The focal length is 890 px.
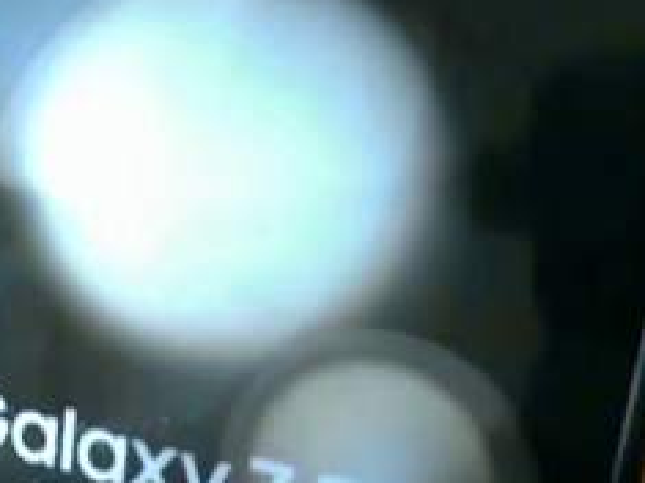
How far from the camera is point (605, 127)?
0.071m

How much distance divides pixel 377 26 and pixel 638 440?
0.125 ft

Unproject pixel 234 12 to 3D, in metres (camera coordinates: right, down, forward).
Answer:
(-0.008, -0.019, 0.077)

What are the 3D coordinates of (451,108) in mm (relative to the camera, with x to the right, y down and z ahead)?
(10, -10, 73)

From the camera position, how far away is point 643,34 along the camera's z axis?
7.0 centimetres

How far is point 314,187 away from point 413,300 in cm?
1.2

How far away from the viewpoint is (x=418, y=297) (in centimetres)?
7.4

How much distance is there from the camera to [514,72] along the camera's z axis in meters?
0.072

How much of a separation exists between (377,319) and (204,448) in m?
0.020

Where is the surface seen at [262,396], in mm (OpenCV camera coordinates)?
(-5, 14, 78)

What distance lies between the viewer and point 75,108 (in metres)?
0.081

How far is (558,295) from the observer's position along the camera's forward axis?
7.2cm

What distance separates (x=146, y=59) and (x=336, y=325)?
0.094ft

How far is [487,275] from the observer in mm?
73

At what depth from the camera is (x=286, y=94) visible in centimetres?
7.6

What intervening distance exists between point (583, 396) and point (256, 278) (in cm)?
2.8

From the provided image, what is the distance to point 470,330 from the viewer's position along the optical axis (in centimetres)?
7.4
